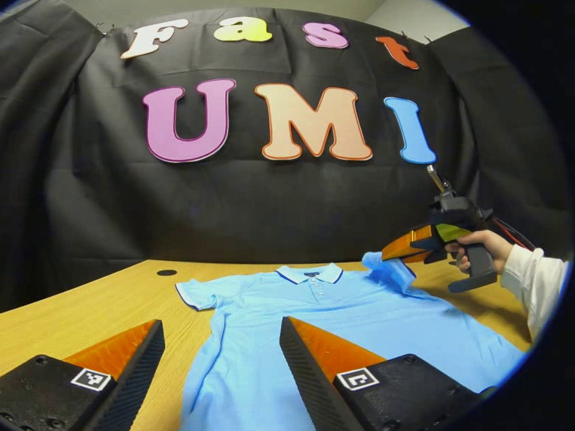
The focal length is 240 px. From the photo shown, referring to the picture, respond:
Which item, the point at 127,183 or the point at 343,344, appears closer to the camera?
the point at 343,344

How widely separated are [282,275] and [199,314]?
0.263 meters

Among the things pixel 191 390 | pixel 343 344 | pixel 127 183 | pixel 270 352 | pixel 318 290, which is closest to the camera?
pixel 343 344

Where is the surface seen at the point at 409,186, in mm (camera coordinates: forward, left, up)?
(698, -411, 108)

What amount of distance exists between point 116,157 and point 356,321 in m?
0.777

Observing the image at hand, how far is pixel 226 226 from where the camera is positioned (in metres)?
0.657

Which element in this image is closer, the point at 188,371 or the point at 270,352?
the point at 188,371

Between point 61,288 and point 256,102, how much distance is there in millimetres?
997

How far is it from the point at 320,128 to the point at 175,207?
0.511m

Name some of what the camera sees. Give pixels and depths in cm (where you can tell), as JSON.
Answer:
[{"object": "white sleeve", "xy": [536, 282]}, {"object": "light blue polo shirt", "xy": [342, 315], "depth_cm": 31.2}, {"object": "wooden table", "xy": [63, 323], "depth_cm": 18.8}]

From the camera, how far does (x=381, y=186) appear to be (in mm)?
690

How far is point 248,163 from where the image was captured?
649 millimetres

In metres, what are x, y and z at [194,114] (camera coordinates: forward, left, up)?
(0.617, 0.262, 0.357)

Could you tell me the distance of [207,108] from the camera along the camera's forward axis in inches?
24.40

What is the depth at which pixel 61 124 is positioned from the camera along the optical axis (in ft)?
1.571

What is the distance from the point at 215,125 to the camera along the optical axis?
0.624 m

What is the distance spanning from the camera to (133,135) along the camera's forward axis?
0.577 metres

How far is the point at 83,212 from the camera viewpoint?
54.3cm
